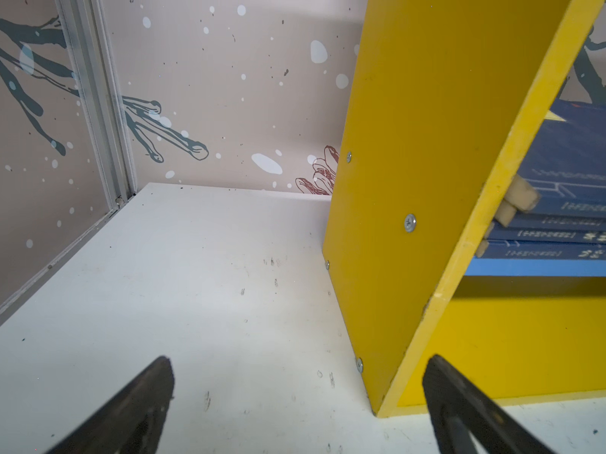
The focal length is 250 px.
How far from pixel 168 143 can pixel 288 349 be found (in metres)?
0.42

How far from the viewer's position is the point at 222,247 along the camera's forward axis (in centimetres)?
34.5

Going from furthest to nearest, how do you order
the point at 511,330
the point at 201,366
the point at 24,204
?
1. the point at 24,204
2. the point at 511,330
3. the point at 201,366

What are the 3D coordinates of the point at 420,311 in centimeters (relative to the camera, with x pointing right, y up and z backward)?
(6.6, -4.5, -14.7)

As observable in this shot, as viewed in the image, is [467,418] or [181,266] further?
[181,266]

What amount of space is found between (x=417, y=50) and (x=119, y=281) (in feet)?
1.10

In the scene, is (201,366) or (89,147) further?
(89,147)

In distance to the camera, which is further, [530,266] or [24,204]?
[24,204]

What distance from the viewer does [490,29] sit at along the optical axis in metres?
0.11

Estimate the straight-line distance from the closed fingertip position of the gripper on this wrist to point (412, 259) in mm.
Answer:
97

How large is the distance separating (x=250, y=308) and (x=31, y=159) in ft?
1.08

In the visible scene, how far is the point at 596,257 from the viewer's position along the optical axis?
0.445 ft

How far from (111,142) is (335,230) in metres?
0.42

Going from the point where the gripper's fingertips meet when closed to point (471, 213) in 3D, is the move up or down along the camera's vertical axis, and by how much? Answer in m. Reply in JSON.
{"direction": "up", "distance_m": 0.055}

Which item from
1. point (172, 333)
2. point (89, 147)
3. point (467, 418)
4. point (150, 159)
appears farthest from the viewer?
point (150, 159)

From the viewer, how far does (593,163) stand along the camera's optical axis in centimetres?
13.5

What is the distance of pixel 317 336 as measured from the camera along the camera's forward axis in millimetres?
250

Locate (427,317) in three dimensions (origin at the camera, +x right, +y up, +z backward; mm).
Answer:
(69, -47, -145)

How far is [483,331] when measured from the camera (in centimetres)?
26.8

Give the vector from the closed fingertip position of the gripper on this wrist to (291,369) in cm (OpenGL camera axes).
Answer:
(-0.7, -6.4, -12.5)

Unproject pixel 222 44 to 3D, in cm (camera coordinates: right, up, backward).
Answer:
(-13.2, 28.0, -40.9)

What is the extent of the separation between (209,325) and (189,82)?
0.38 meters

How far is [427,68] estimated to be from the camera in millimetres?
145

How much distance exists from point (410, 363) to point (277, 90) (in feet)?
1.43

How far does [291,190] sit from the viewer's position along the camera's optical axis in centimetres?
53.8

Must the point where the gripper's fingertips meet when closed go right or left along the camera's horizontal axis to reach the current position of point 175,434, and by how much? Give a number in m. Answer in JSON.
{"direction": "left", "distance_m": 0.083}

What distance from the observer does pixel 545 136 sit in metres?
0.15
